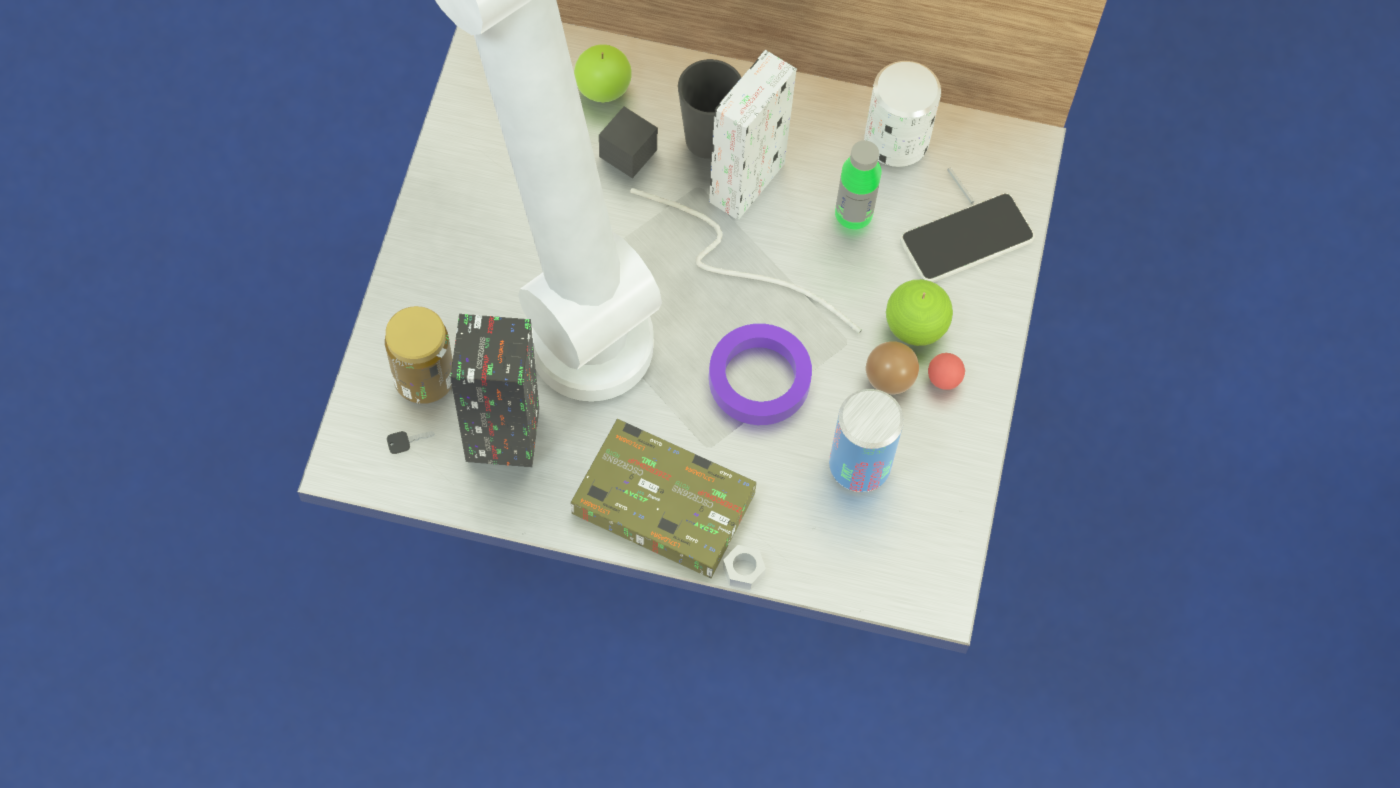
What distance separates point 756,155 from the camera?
7.483ft

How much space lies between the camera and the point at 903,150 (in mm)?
2365

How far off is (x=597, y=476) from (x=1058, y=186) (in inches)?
50.05

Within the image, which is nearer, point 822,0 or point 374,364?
point 374,364

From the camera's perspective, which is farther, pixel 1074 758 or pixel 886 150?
pixel 1074 758

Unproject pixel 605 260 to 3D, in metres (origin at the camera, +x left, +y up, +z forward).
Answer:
(0.094, 0.133, 2.104)

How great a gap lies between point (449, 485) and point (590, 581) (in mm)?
725

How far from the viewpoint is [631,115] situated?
2.365 m

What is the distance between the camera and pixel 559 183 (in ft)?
6.521

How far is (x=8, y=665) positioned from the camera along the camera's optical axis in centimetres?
284.3

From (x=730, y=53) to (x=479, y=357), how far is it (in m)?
0.754

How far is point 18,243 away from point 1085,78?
1635 mm

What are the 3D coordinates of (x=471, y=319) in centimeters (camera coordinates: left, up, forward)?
(22.3, 7.3, 207.0)

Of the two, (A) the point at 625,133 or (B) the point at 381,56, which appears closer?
(A) the point at 625,133

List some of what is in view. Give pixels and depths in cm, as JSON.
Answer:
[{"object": "key", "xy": [404, 441], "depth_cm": 223.5}]

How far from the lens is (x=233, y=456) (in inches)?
117.40

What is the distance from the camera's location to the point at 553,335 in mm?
2175

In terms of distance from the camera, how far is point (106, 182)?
3.166m
